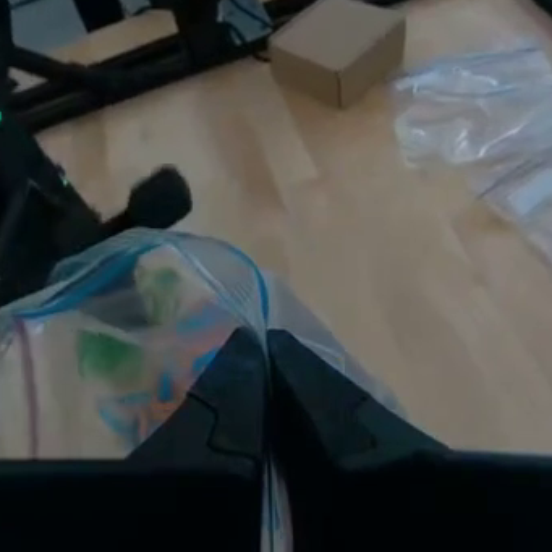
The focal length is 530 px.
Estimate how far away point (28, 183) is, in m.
0.33
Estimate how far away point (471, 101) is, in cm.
52.2
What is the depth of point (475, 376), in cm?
38.5
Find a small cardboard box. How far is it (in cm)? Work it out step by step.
Location: (337, 49)
Edges: (274, 34), (396, 66)
Size in the image = sqrt((396 - 274)**2 + (66 - 34)**2) = 126 px
Physical size ~ 13.8 cm
Distance = focal length * physical size / size in the image = 530 * 13.8 / 126 = 58.0 cm
